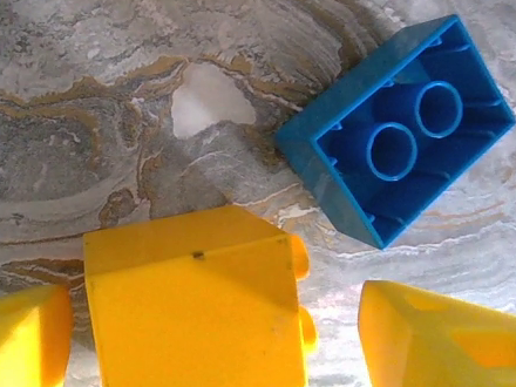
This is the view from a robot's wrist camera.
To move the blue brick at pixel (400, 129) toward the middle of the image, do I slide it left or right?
Left.

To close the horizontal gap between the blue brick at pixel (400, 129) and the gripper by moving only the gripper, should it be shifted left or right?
Right.

